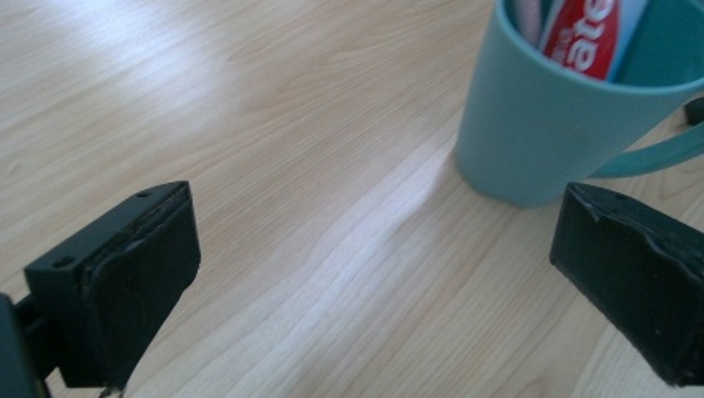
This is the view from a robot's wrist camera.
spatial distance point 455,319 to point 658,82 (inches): 5.8
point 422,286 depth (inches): 7.6
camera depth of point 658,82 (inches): 6.6
